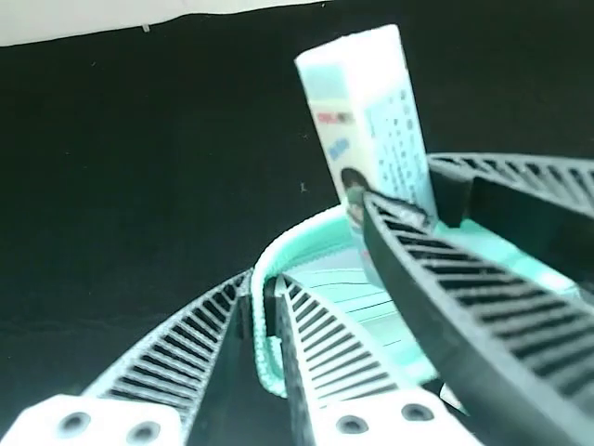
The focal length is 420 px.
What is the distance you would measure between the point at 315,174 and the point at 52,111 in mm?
198

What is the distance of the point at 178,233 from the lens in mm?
294

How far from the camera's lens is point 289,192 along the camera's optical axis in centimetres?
29.5

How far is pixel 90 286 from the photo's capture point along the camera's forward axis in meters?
0.290

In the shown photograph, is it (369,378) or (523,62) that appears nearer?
(369,378)

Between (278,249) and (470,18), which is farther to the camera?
(470,18)

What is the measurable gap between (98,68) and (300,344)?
0.292 metres

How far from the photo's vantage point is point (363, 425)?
7.5cm

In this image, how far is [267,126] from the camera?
304 millimetres

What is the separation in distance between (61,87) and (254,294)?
26.0 centimetres

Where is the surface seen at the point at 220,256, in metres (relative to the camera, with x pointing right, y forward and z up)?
(-0.046, 0.289, -0.027)

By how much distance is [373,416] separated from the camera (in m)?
0.075

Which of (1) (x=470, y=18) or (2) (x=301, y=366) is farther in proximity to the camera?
(1) (x=470, y=18)

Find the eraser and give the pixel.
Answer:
(367, 121)

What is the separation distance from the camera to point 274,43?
315 mm

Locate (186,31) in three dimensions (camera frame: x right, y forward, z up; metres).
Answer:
(-0.076, 0.318, 0.140)

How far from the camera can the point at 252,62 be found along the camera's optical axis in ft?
1.026

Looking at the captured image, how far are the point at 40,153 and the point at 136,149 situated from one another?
0.231 feet
